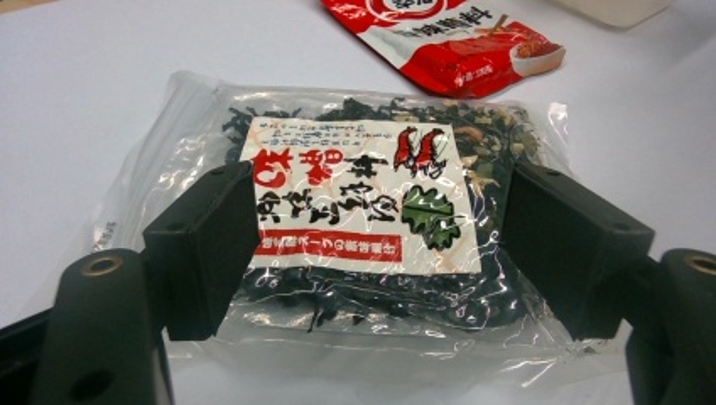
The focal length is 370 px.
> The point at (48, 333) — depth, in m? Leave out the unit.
0.055
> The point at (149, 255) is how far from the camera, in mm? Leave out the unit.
73
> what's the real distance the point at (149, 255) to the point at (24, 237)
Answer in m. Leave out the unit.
0.171
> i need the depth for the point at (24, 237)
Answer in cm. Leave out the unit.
18.6
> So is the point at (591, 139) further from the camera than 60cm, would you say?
nope
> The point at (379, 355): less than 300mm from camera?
yep
